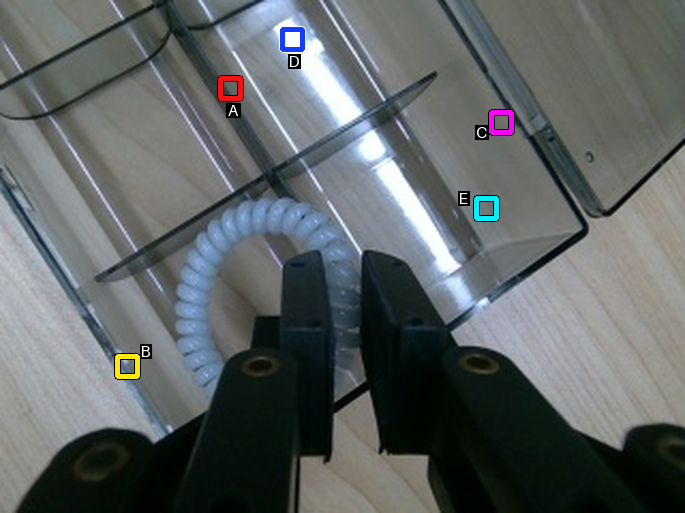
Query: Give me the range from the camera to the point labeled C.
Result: 7.0 inches
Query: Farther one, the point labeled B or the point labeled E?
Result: The point labeled E
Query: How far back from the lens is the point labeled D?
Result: 6.4 inches
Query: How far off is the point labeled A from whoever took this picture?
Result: 6.2 inches
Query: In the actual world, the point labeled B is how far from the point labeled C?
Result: 6.3 inches
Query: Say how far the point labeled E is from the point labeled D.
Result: 3.7 inches
